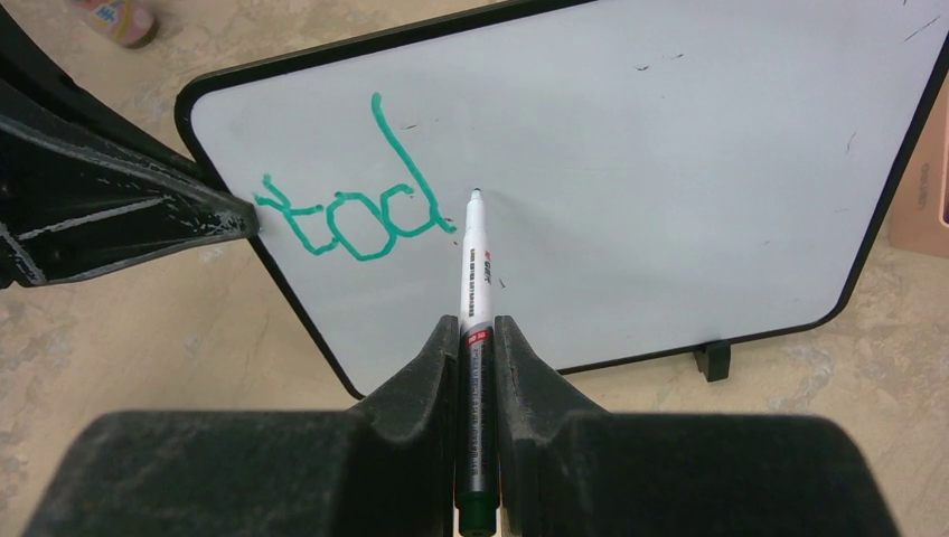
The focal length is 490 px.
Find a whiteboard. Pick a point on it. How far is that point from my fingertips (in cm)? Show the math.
Where the fingertips would meet: at (478, 326), depth ≈ 15.0 cm
Whiteboard: at (674, 133), depth ≈ 20.0 cm
Ahead = object depth - fingertip depth = 20.0 - 15.0 = 5.0 cm
Right of the fingertips ≈ 8.0 cm
Down from the fingertips ≈ -7.4 cm
Total distance = sqrt(ahead^2 + right^2 + down^2) = sqrt(5.0^2 + 8.0^2 + (-7.4)^2) = 12.0 cm
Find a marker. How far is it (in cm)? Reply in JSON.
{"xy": [476, 461], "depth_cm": 10.0}
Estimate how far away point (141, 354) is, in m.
0.358
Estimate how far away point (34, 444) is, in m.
0.350
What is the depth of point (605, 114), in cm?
19.3
